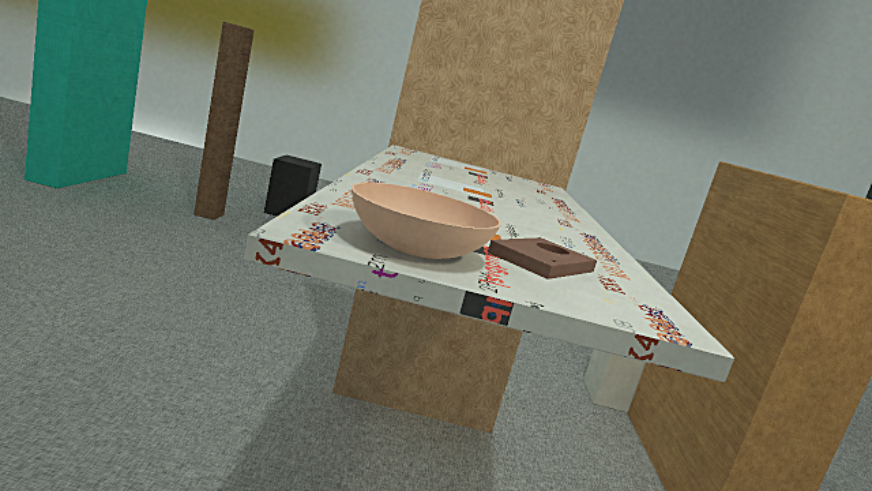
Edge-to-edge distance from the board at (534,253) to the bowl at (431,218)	0.031 m
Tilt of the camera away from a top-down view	76 deg
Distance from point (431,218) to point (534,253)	0.138 m
